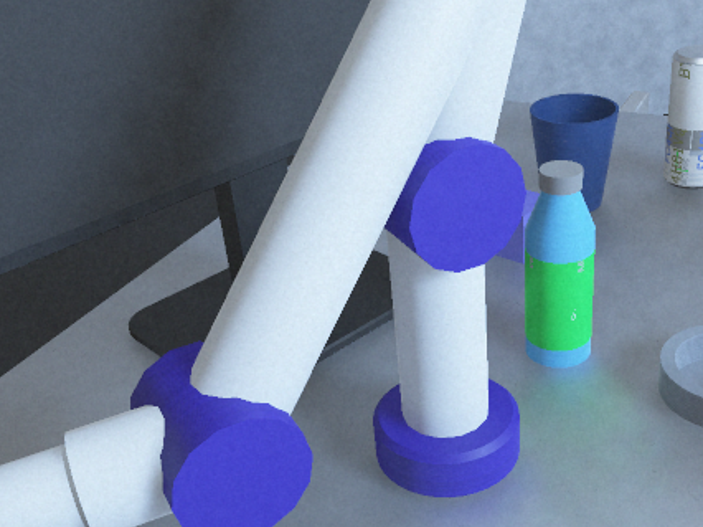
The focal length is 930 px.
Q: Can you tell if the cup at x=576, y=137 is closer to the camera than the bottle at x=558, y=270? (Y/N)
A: N
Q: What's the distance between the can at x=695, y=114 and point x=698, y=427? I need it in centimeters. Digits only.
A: 38.3
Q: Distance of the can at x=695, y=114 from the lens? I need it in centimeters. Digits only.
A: 87.8
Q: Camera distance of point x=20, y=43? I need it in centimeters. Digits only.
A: 57.3
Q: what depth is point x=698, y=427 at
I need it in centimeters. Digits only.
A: 60.7
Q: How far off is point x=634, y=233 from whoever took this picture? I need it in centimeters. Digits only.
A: 84.9
